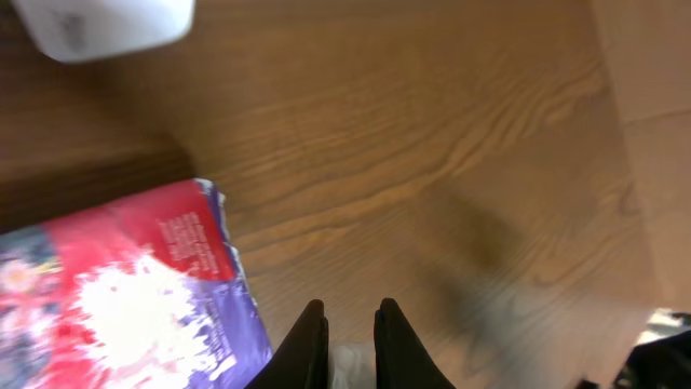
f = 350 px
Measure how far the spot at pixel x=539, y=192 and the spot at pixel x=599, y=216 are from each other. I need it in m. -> 0.189m
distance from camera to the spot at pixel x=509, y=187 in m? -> 0.461m
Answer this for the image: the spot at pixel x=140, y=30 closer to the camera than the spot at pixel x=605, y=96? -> Yes
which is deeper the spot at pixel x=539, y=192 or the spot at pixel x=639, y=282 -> The spot at pixel x=639, y=282
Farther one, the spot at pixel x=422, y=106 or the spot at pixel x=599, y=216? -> The spot at pixel x=599, y=216
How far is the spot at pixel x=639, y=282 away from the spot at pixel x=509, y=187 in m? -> 0.437m
